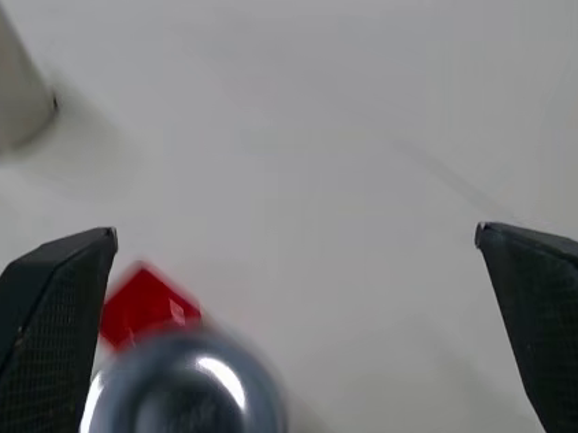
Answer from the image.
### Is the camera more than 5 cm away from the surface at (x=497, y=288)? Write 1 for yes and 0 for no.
1

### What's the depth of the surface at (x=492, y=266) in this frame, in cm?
about 10.3 cm

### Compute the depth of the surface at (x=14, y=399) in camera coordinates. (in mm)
about 60 mm

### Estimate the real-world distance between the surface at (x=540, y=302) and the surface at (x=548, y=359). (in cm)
about 0.8 cm

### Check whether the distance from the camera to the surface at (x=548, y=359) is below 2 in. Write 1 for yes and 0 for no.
0

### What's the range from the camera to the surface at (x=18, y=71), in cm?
about 25.0 cm

